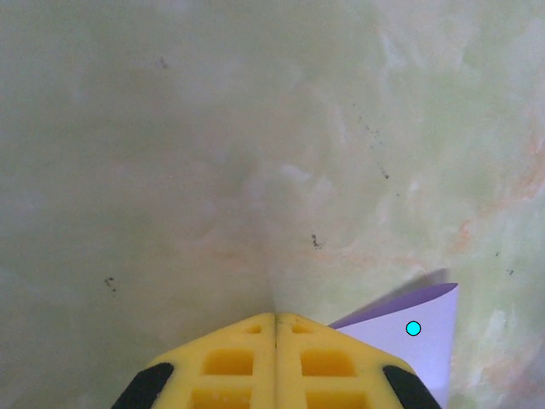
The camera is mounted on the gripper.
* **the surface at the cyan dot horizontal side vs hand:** Right.
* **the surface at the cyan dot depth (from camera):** 123 mm.
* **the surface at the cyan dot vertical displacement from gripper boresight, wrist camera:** Down 27 mm.
